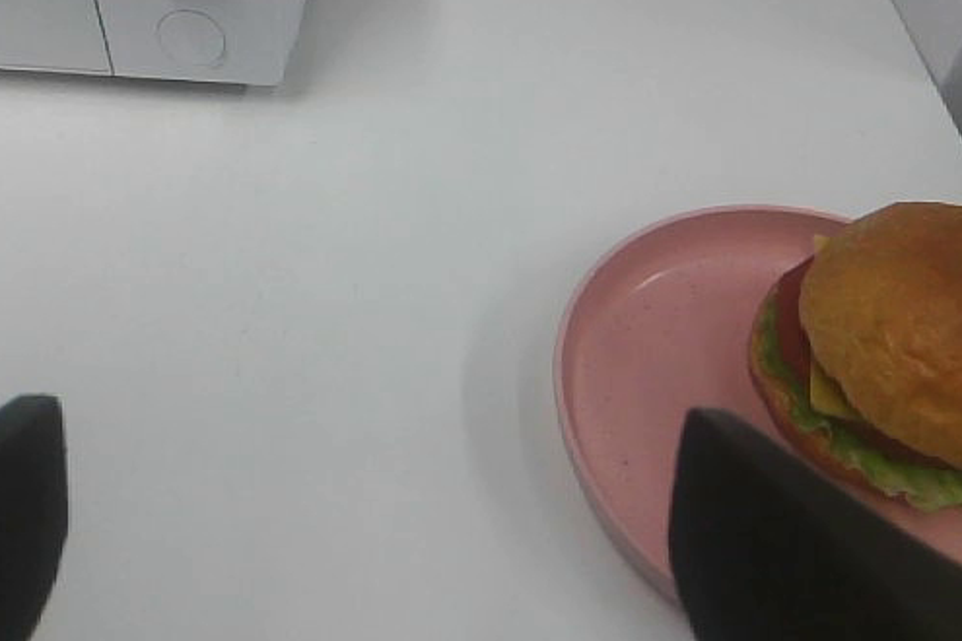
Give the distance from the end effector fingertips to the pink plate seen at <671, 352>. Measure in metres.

0.325 metres.

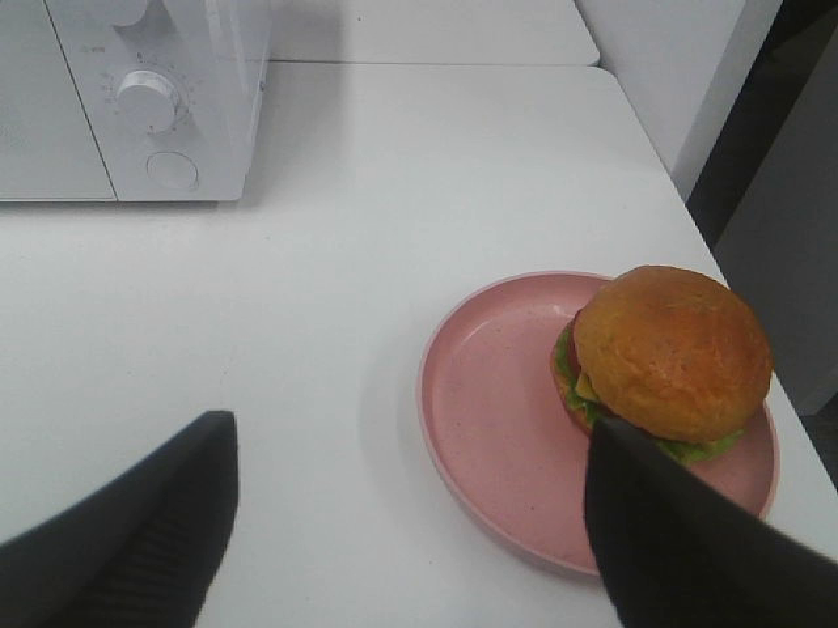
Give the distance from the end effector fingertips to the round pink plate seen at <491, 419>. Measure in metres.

0.293 metres.

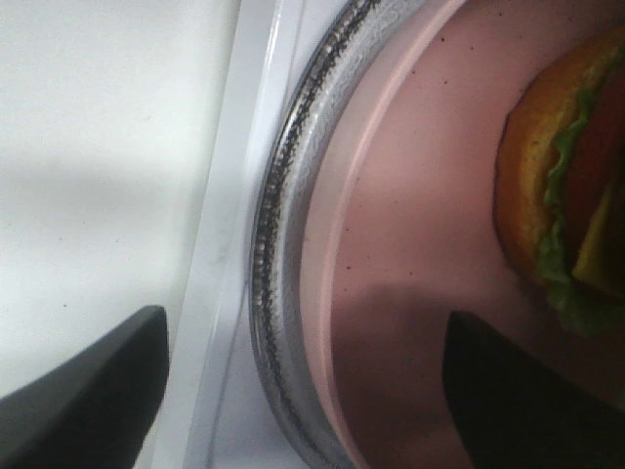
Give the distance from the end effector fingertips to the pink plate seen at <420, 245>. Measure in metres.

0.065 metres.

